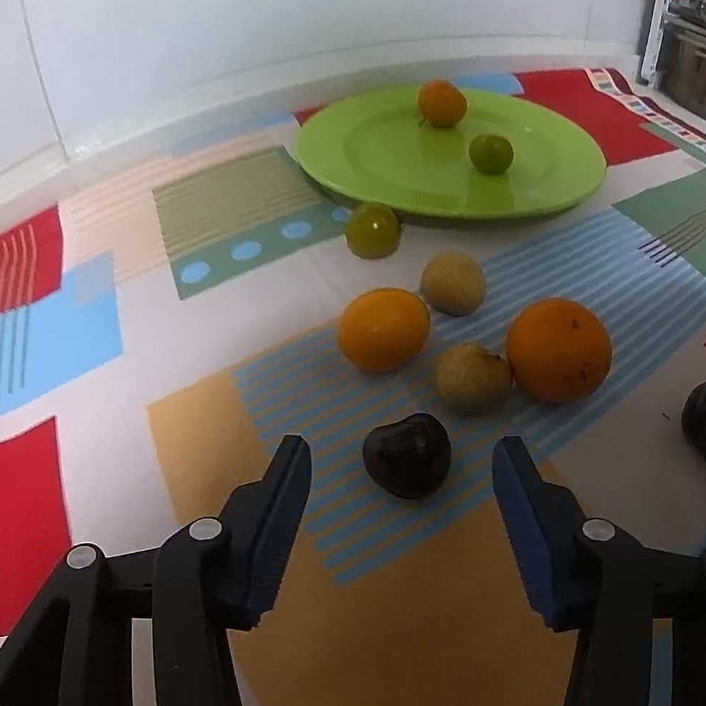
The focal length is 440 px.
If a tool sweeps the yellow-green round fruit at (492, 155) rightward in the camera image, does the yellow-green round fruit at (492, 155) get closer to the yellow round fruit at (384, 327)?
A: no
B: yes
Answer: A
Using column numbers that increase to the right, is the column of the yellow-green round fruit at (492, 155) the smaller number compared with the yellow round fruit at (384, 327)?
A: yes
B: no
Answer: B
